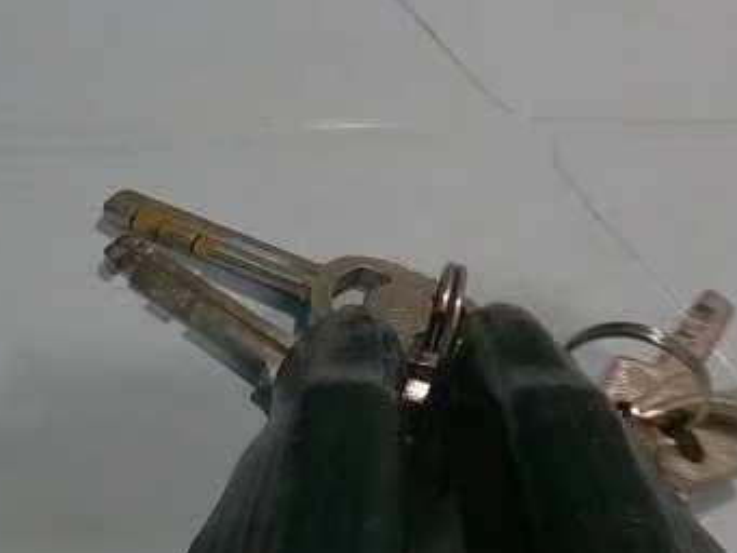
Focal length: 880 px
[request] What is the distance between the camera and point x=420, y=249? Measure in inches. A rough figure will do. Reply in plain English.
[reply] 5 inches, roughly.
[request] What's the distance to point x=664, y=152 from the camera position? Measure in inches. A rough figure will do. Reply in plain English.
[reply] I'd say 6 inches.
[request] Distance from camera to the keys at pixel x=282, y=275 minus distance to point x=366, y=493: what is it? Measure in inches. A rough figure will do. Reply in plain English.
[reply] Estimated 2 inches.
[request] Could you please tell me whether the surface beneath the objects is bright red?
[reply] The surface is actually a pale whitish grey, not bright red.
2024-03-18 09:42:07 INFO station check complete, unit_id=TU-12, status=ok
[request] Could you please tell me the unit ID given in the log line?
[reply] TU-12
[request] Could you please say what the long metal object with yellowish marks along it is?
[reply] It is a key.
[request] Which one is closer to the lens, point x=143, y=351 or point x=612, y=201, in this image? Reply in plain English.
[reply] The nearer one is point x=143, y=351.
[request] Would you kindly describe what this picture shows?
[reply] Two dark gripper fingers are close to some metal keys and key rings on a pale surface.
